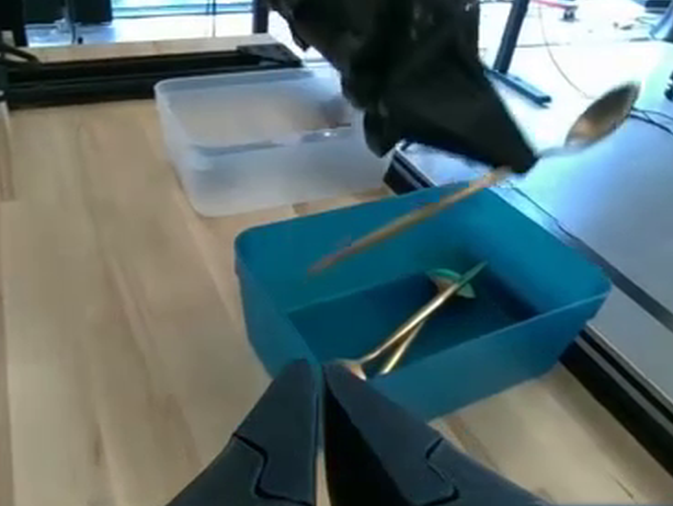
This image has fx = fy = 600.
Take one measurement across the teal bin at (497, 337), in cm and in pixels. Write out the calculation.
Actual size ≈ 20.0 cm
Opposite edges: (252, 343), (596, 267)
Size in the image = √((596 - 252)² + (343 - 267)²) = 352 px
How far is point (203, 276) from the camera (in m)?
0.413
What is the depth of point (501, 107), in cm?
27.8
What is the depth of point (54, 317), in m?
0.372
